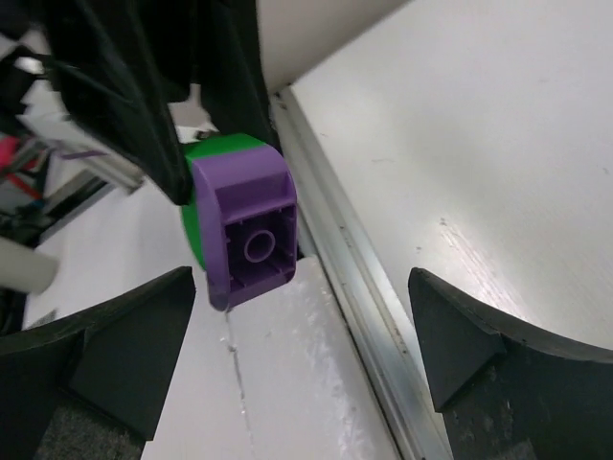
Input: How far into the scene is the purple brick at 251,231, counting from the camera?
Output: 13.9 centimeters
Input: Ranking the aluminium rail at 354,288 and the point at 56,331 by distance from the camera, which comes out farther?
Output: The aluminium rail at 354,288
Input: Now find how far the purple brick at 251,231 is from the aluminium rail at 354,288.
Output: 31.9 centimeters
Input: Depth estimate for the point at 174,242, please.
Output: 62.3 centimeters
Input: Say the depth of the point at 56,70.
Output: 15.0 centimeters
